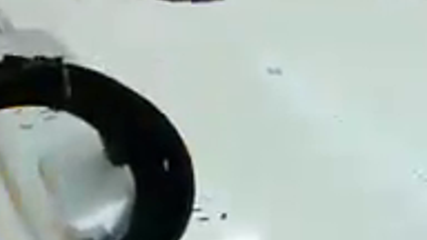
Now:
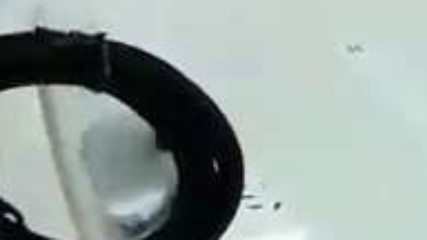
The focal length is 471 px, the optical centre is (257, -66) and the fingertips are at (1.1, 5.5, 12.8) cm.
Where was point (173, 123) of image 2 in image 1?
[130, 136]
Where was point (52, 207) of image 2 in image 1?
[13, 232]
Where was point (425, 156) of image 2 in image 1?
[363, 166]
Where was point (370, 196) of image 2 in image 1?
[314, 204]
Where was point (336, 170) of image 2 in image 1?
[278, 182]
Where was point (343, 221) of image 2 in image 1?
[291, 228]
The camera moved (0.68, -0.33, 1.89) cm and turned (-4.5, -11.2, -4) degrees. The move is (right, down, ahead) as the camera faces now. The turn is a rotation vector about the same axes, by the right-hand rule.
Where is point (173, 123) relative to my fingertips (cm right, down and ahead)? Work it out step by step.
In image 1: (130, 136)
Lens distortion: too large to triangulate
Estimated depth ≈ 11.2 cm
Right of the camera ≈ -2.1 cm
Down from the camera ≈ 4.8 cm
Offset = (right, down, depth) - fingertips = (-2.1, 4.8, 11.2) - (1.1, 5.5, 12.8) = (-3.2, -0.7, -1.6) cm
Between the fingers? maybe
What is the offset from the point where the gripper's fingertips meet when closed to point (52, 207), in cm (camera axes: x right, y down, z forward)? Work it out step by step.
In image 1: (13, 232)
Lens distortion: too large to triangulate
Estimated depth ≈ 18.2 cm
Right of the camera ≈ -9.8 cm
Down from the camera ≈ 13.1 cm
Offset = (right, down, depth) - fingertips = (-9.8, 13.1, 18.2) - (1.1, 5.5, 12.8) = (-10.9, 7.6, 5.4) cm
Between the fingers? no
